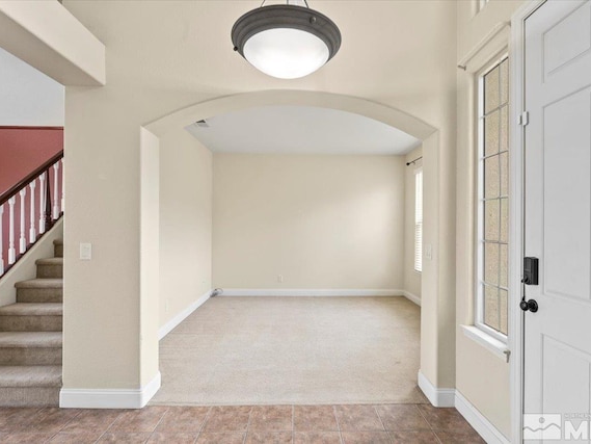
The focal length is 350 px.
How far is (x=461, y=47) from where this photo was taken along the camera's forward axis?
105 inches

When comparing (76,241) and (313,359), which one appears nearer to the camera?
(76,241)

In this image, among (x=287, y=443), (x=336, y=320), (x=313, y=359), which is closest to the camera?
(x=287, y=443)

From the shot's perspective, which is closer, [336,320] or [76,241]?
[76,241]

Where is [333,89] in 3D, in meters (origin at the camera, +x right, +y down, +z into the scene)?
(0.30, -1.02, 2.71)

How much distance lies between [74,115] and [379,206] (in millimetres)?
5523

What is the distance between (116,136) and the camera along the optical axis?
274 cm

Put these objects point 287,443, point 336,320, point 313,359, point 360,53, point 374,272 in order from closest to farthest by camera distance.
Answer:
point 287,443 → point 360,53 → point 313,359 → point 336,320 → point 374,272

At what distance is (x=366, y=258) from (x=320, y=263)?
3.02 feet

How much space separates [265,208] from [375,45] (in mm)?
4621

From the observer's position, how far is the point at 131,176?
2.74 m

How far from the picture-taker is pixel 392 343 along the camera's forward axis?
4.23 metres

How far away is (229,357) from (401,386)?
1782 mm

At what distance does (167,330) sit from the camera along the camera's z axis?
15.0 feet

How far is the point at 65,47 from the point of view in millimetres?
2281

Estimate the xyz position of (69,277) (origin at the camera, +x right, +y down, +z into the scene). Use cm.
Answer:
(-174, 42, 272)

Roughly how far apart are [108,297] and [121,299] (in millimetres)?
96

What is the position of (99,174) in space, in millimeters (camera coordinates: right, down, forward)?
(-1517, -369, 2734)

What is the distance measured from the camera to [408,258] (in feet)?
22.3

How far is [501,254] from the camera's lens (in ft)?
7.43

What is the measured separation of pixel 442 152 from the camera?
272 cm

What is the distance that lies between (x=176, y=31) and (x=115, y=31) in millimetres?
459

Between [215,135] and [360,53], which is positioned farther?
[215,135]
